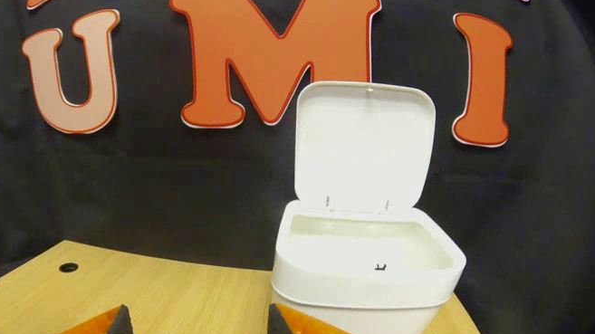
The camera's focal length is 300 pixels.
The photo places the spot at pixel [424, 238] at a depth of 35.1 centimeters.
The distance separating the spot at pixel [305, 142] and the spot at pixel [4, 332] is roughly 66.7 centimeters.
The camera sees the spot at pixel [76, 6] at a depth of 36.5 centimeters.
From the lens, the spot at pixel [272, 110] is about 47.1 centimeters away.
In this photo, of the spot at pixel [194, 282] and the spot at pixel [305, 142], the more distant one is the spot at pixel [194, 282].
